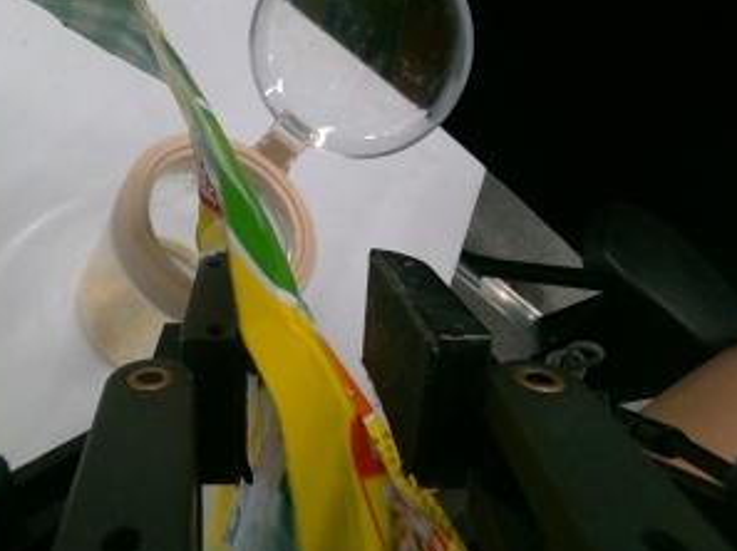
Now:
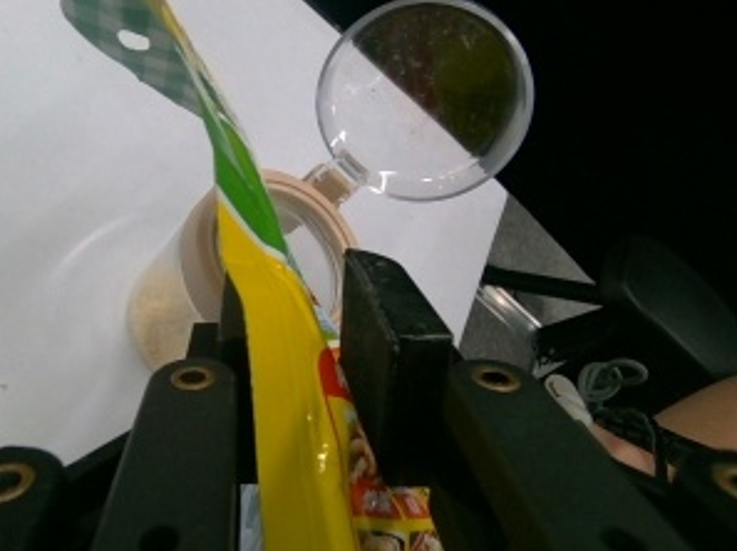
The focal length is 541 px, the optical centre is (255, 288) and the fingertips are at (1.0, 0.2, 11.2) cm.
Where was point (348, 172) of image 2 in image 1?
[293, 134]
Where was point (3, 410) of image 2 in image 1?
out of view
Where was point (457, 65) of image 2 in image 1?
[395, 9]
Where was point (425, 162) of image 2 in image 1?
[369, 117]
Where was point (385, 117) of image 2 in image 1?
[324, 70]
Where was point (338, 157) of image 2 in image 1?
[281, 117]
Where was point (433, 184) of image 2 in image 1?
[378, 140]
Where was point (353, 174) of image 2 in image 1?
[298, 136]
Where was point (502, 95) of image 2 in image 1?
[445, 38]
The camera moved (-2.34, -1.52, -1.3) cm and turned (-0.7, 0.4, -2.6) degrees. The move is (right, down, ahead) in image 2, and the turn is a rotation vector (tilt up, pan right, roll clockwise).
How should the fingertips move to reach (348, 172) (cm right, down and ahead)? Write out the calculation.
Same point in image 1: (293, 134)
Lens distortion: small
Without the rotation = (293, 134) rotated by (0.7, -0.4, 2.6) degrees = (296, 129)
Disparity in x = 296 - 348 = -52 px
Pixels from centre = 296 - 255 = 41 px
Depth = (focal length * move right - pixels from centre * move ahead) / disparity = (541 * (-2.34) - 41 * (-1.3)) / (-52) = (-1265.94 - (-53.3)) / (-52) = -1212.64 / (-52) = 23.3 cm
Right of the camera = (x - centre x) * depth / focal length = (348 - 255) * 23.3 / 541 = 4.0 cm
Down from the camera = (y - centre y) * depth / focal length = (172 - 288) * 23.3 / 541 = -5.0 cm
From the fingertips = (right, down, depth) - fingertips = (4.0, -5.0, 23.3) - (1.0, 0.2, 11.2) = (3.0, -5.2, 12.1) cm
Between the fingers? no
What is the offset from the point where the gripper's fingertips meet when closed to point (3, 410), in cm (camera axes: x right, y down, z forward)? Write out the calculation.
Same point in image 1: out of view, so can't triangulate
Depth by eye: about 23.7 cm
Right of the camera = (x - centre x) * depth / focal length = (3 - 255) * 23.7 / 541 = -11.0 cm
Down from the camera = (y - centre y) * depth / focal length = (410 - 288) * 23.7 / 541 = 5.3 cm
From the fingertips = (right, down, depth) - fingertips = (-11.0, 5.3, 23.7) - (1.0, 0.2, 11.2) = (-12.0, 5.1, 12.5) cm
Between the fingers? no
